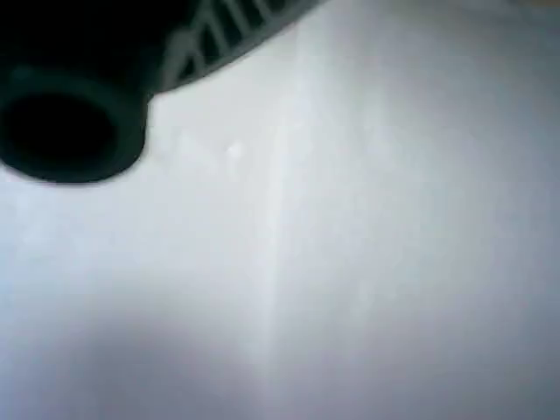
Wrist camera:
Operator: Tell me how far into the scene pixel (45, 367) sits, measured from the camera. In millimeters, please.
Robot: Maybe 232mm.
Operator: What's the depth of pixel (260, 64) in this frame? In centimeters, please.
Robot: Looks like 17.3cm.
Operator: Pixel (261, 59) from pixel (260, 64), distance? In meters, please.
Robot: It's about 0.002m.
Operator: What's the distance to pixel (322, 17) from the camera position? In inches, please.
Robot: Somewhere near 6.6in.
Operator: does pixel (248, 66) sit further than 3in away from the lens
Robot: yes
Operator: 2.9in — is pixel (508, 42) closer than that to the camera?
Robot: no
